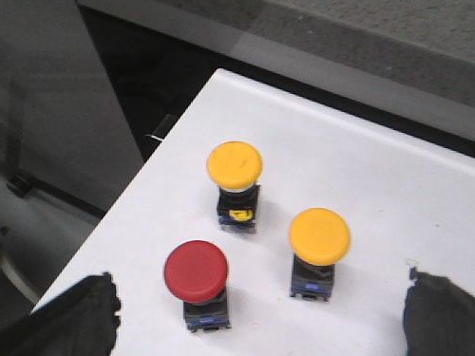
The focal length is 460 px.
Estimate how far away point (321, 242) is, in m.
0.28
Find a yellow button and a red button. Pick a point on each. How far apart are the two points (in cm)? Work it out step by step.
Yellow button: pixel (318, 231), depth ≈ 28.4 cm
Red button: pixel (197, 266), depth ≈ 27.3 cm
Gap in the image plane ≈ 7.5 cm
Depth gap = 28.4 - 27.3 = 1.1 cm
Distance = √(gap in the image plane² + depth gap²) = √(7.5² + 1.1²) = 7.6 cm
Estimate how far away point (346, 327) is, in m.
0.33
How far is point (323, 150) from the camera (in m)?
0.41
